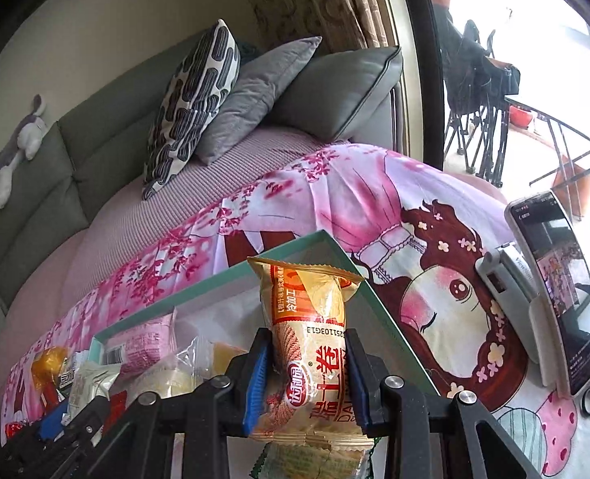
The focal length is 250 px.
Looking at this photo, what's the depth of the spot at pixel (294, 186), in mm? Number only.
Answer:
348
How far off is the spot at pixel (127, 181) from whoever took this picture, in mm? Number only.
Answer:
761
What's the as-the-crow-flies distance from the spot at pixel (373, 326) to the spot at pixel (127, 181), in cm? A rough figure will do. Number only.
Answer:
95
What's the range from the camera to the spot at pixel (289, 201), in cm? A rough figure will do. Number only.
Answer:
33
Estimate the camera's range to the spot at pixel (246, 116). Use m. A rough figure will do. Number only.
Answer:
0.50
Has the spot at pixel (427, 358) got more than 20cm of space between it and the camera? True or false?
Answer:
False
